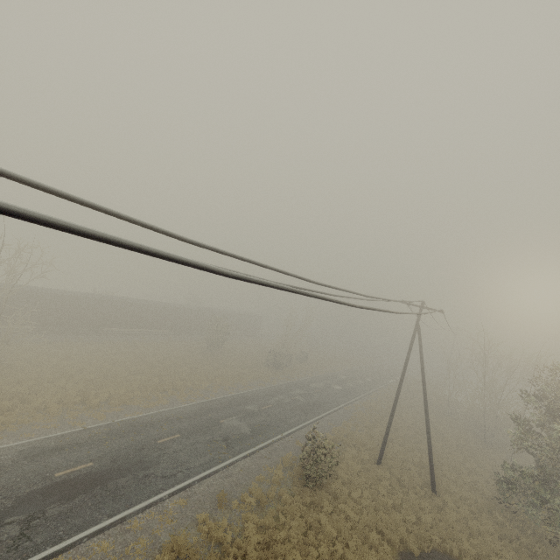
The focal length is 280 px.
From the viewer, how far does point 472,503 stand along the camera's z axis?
1778cm

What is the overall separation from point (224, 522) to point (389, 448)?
15.7 meters

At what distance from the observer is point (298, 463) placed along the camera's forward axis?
693 inches

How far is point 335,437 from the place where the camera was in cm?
2238

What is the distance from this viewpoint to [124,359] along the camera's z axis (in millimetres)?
29766

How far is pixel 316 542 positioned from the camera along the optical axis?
12.2 metres

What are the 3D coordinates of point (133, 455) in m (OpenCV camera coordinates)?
(-7.89, 9.44, 15.07)

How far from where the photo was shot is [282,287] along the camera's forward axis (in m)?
3.90

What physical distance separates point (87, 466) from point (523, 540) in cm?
2318

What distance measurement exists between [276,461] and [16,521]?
12471 mm

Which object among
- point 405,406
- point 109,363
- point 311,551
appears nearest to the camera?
point 311,551

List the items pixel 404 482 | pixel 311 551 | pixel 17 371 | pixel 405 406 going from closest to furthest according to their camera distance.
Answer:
pixel 311 551
pixel 404 482
pixel 17 371
pixel 405 406

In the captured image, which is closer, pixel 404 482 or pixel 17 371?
pixel 404 482

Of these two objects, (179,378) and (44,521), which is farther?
(179,378)

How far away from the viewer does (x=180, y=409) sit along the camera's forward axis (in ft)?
71.1

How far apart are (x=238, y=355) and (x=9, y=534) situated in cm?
3337

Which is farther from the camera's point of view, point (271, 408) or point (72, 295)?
point (72, 295)

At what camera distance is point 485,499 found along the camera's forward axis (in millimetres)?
18906

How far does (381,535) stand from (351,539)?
5.96 ft

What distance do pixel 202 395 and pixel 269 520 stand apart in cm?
1400
